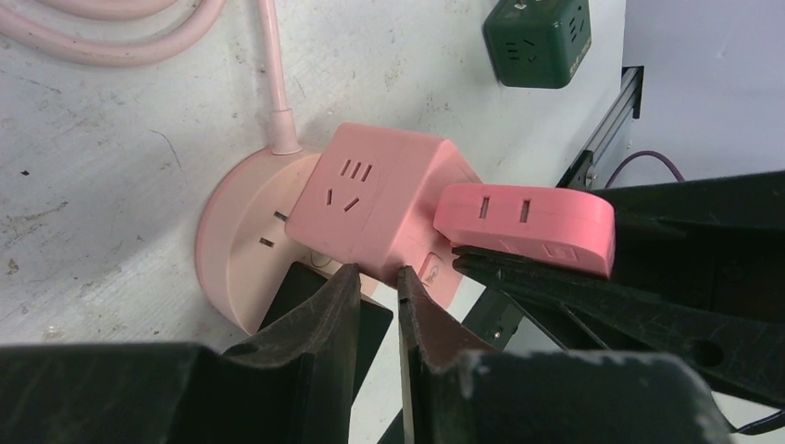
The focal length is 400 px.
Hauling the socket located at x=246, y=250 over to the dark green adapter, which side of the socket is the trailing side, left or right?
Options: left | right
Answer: left
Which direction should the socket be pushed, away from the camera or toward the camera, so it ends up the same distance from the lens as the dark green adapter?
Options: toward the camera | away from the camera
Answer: away from the camera
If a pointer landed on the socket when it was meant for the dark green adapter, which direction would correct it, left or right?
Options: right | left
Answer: right
